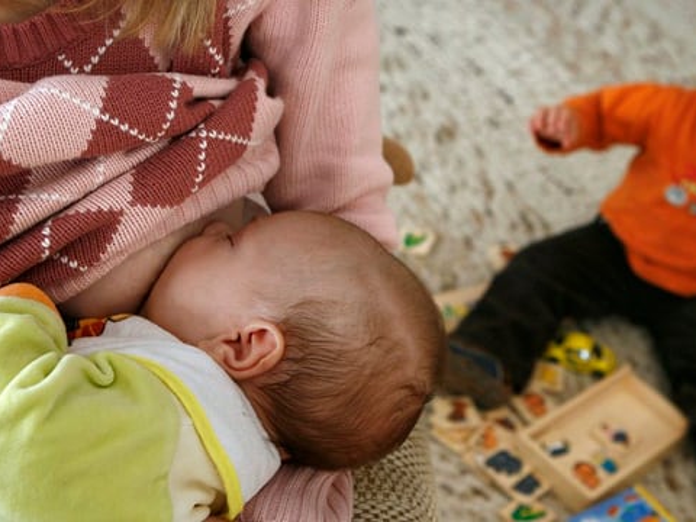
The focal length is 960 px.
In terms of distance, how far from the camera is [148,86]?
2.39ft

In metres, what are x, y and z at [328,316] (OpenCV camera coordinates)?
(-0.02, 0.04, 0.76)

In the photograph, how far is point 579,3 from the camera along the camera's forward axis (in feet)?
7.15

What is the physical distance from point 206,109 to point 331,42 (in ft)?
0.46

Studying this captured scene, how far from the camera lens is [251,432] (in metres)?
0.74

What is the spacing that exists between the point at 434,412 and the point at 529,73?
0.87 m

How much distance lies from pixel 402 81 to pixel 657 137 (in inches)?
21.7

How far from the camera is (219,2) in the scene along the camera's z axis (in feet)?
2.50

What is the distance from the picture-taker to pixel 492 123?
187cm

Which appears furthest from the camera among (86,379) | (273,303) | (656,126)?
(656,126)

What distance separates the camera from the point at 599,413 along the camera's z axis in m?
1.46

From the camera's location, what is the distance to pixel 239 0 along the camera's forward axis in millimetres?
774

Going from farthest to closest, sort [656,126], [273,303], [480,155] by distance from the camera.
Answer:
[480,155]
[656,126]
[273,303]

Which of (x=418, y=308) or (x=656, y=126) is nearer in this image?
(x=418, y=308)

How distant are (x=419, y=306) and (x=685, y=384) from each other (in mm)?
871

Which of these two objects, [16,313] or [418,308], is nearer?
[16,313]

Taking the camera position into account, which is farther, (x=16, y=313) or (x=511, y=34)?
(x=511, y=34)

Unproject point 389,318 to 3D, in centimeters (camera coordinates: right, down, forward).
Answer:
(3, 5, 77)

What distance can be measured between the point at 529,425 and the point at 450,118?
681 mm

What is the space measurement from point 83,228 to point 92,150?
0.19ft

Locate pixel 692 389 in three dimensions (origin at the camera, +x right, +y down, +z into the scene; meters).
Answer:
(0.54, 0.20, 1.48)

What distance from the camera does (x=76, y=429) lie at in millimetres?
617

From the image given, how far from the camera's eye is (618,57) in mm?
2073
